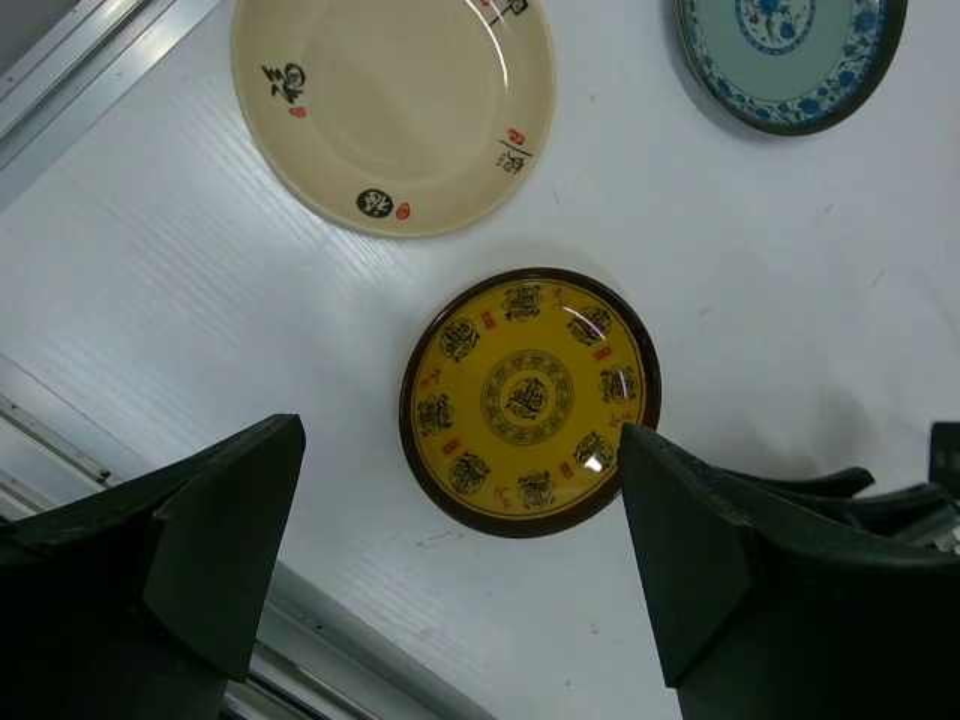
find the forward offset of the brown-gold plate seen at (528,375) from the fingertips along the approach axis
(in cm)
Roughly 12.4 cm ahead of the tips.
In gripper-forward terms, how far away is the blue-patterned plate seen at (791,66) from the tips? (in cm)
26.9 cm from the fingertips.
need to line the fingers up with the brown-gold plate seen at (528,375), which way, left or right?
The brown-gold plate seen at (528,375)? right.
How far ahead of your fingertips is the cream plate seen at (398,116), counting only the way the gripper faces? (in cm)
The cream plate seen at (398,116): 19.5 cm.
What's the horizontal offset of the blue-patterned plate seen at (791,66) from the tool tip in this view? (in cm)
Maybe 18.5 cm to the right.
